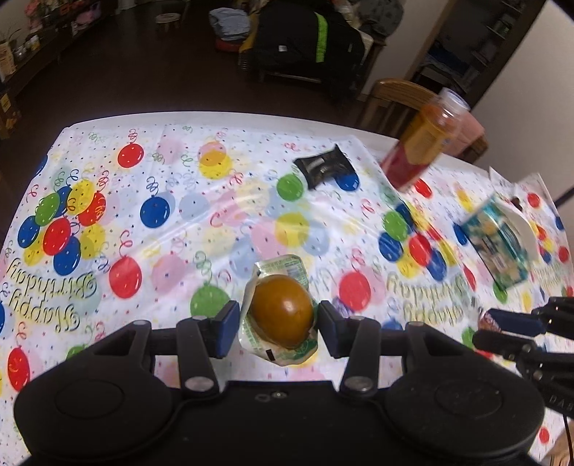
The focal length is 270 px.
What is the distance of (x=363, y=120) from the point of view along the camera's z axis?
745 millimetres

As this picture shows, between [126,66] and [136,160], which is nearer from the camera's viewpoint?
[136,160]

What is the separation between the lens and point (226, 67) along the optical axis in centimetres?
174.0

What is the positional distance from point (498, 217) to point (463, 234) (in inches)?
3.07

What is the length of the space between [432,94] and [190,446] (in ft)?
2.976

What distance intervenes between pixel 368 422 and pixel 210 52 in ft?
8.080

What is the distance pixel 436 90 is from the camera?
2.606 meters

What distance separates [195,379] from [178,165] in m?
0.333

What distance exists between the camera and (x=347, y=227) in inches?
14.00

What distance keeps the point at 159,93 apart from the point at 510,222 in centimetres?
185.3

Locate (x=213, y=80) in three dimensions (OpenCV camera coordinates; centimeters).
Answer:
(-50.4, -106.5, 161.7)

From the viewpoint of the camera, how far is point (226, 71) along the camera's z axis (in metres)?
1.706

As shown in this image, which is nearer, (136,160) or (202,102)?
(136,160)

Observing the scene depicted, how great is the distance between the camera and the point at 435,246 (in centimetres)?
37.0

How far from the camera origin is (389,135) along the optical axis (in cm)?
81.5

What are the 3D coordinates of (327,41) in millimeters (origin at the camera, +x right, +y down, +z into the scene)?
(256, -1195, 1366)

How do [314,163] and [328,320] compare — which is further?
[314,163]

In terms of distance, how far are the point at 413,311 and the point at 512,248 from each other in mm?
230

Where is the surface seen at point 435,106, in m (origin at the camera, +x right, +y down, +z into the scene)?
(0.204, -0.176, 0.302)

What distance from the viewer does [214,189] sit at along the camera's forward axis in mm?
335

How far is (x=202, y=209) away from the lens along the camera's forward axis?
31.7cm

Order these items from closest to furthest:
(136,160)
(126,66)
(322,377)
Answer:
(322,377) < (136,160) < (126,66)

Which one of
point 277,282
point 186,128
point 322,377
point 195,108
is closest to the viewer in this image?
point 277,282
